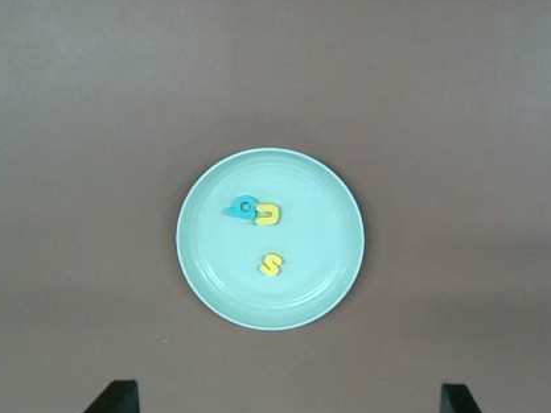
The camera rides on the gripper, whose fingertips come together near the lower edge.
Along where the gripper points, the separation between its tips and the blue plate at pixel (317,232) is 398 millimetres.
The left-right offset of the blue plate at pixel (317,232) with respect to the end effector is 3 millimetres right.
